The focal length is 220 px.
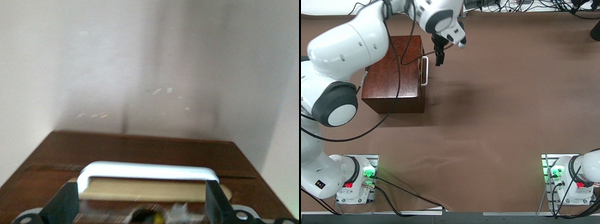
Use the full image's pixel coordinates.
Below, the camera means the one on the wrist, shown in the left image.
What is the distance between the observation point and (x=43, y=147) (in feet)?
1.11

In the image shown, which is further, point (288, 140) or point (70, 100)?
point (288, 140)

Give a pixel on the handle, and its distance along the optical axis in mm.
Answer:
[148,170], 254 mm

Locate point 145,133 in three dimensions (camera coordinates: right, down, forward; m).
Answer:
(-0.008, 0.039, 0.406)

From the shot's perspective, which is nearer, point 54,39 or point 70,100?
point 54,39

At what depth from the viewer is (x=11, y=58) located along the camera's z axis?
35.0cm

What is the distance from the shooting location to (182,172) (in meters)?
0.26

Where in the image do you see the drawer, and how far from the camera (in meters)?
(153,190), 0.245 meters

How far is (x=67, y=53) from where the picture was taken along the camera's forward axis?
1.148 feet

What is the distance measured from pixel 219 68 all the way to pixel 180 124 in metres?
0.12

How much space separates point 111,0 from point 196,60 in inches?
6.45

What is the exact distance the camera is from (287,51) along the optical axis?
0.36 meters

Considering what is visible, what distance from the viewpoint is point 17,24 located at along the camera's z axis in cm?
33.2

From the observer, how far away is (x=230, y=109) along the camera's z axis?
395 mm

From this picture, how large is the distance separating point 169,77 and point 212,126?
0.13 metres

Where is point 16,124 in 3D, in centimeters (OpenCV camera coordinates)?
(-23.6, 2.2, 39.1)

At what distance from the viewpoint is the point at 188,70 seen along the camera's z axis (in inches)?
14.45

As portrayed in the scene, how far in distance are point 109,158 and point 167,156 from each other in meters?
0.09
